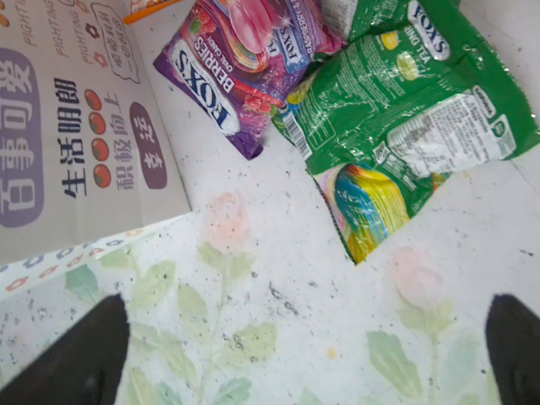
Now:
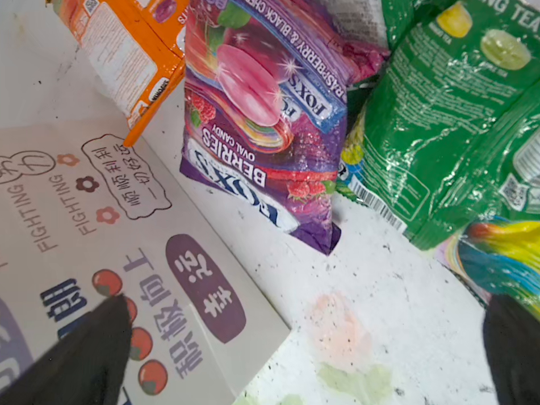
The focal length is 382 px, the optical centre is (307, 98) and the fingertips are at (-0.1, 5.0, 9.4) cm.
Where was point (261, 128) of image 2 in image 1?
[247, 52]
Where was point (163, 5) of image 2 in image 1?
out of view
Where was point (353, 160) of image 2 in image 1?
[295, 101]
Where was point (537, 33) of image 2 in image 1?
[425, 64]
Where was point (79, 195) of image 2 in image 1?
[86, 34]
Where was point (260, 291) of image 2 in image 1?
[179, 175]
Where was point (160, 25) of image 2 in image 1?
out of view
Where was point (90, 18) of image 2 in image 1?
out of view
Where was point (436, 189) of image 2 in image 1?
[340, 134]
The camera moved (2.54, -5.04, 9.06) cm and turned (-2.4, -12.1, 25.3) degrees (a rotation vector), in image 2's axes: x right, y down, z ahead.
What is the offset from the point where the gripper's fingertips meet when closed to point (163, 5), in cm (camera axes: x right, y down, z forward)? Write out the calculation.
In image 1: out of view, so can't triangulate
Depth ~ 25.0 cm
Right of the camera ~ -9.4 cm
Down from the camera ~ -5.7 cm
Offset = (right, down, depth) - fingertips = (-9.4, -5.7, 25.0) - (-0.1, 5.0, 9.4) = (-9.3, -10.7, 15.6) cm
Between the fingers? no
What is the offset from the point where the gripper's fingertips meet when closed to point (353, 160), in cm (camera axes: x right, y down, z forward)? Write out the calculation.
In image 1: (295, 101)
Lens distortion: small
Without the rotation = (295, 101) rotated by (2.4, 12.1, -25.3) degrees = (373, 73)
Shift in y = 73 - 160 = -87 px
Pixels from centre = 73 - 98 = -25 px
Depth = (focal length * move down - pixels from centre * move ahead) / shift = (382 * (-5.04) - (-25) * 9.06) / (-87) = (-1925.28 - (-226.5)) / (-87) = -1698.78 / (-87) = 19.5 cm
Right of the camera ~ 2.4 cm
Down from the camera ~ 2.9 cm
Offset = (right, down, depth) - fingertips = (2.4, 2.9, 19.5) - (-0.1, 5.0, 9.4) = (2.5, -2.1, 10.1) cm
Between the fingers? no
